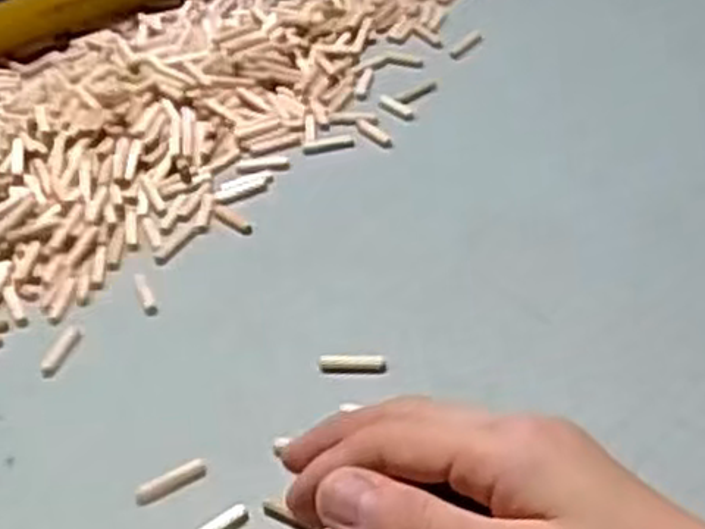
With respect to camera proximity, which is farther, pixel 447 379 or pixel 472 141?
pixel 472 141

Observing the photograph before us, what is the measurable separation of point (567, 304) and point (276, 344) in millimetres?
136

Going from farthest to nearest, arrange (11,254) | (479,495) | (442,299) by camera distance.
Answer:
(11,254) → (442,299) → (479,495)

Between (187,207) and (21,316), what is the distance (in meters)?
0.108

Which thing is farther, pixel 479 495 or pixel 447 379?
pixel 447 379

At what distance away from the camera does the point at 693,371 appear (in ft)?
1.430

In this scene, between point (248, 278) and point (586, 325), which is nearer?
point (586, 325)

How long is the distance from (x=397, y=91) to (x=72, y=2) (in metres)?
0.270

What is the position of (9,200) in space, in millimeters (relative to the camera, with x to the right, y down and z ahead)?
(-184, -34, 590)

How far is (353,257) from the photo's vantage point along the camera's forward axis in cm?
53.7

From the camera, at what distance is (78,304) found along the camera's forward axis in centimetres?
53.9

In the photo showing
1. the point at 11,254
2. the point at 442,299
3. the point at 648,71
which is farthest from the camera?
the point at 648,71

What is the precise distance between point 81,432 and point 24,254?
0.143 metres

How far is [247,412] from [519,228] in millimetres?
167

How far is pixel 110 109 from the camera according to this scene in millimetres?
646

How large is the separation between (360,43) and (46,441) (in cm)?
36.9

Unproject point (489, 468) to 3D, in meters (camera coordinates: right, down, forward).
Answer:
(0.042, 0.062, 0.316)

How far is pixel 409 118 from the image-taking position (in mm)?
641

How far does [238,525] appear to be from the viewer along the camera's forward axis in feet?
1.341

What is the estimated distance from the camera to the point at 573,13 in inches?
29.12

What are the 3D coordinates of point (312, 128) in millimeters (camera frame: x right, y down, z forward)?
(-24, -81, 642)

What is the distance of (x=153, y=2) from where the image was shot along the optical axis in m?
0.806

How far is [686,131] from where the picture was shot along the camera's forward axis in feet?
1.990
